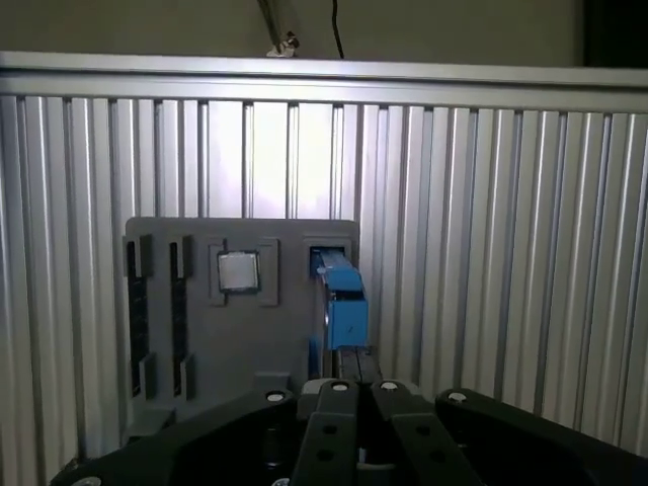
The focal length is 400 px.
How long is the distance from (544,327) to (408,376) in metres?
0.14

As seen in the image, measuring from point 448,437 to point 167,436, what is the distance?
60mm

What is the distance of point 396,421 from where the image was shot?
90 millimetres

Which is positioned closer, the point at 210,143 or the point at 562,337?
the point at 210,143

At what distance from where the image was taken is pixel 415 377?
1.234 feet

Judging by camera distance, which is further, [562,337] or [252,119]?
[562,337]

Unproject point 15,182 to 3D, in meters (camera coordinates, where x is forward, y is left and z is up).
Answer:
(0.353, 0.275, 0.058)

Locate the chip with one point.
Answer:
(240, 271)

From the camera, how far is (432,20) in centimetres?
95.9

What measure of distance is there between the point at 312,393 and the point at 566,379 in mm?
360

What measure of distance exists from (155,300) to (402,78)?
29.2 centimetres

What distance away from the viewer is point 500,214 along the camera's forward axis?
35.9 centimetres

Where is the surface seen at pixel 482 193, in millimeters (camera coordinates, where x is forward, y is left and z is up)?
(357, -141, 48)

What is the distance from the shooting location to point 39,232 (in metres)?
0.36

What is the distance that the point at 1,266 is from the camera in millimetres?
361

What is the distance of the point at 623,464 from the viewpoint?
0.249ft

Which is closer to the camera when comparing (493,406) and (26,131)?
(493,406)

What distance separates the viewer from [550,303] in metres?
0.37
